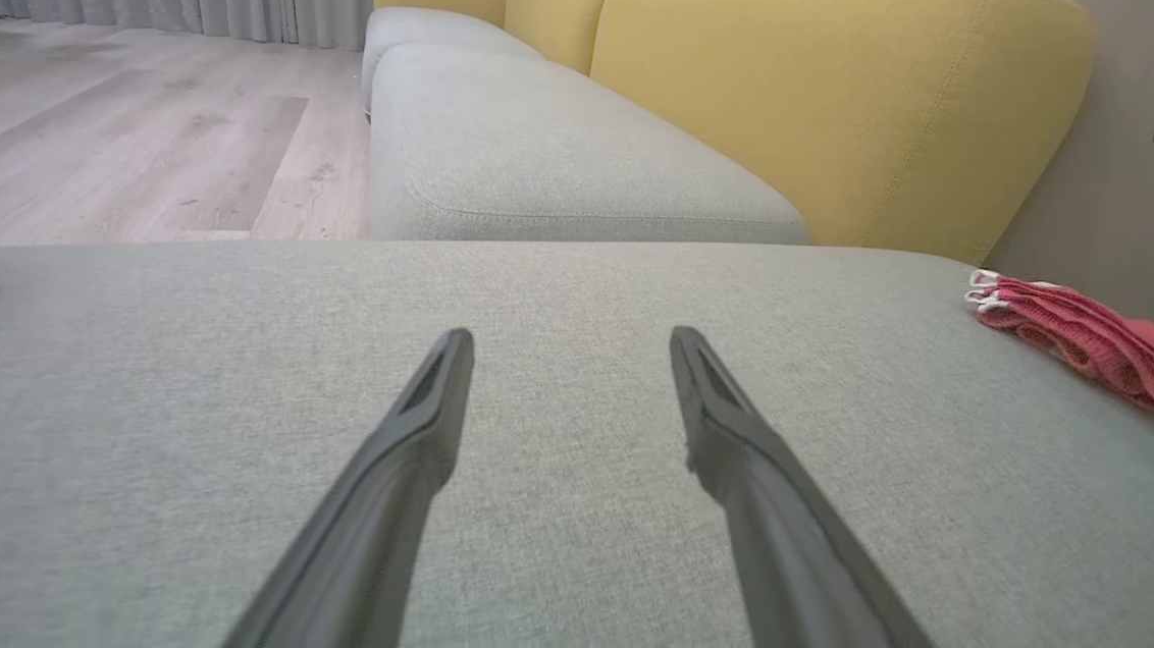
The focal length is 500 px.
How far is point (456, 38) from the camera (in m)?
1.54
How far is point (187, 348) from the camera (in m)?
0.21
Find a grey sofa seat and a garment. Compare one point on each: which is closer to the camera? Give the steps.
Grey sofa seat: pixel (529, 147), depth ~ 63.0 cm
Garment: pixel (1099, 343), depth ~ 31.8 cm
Compare the depths: 31.8 < 63.0
Closer: garment
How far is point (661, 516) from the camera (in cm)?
18.0
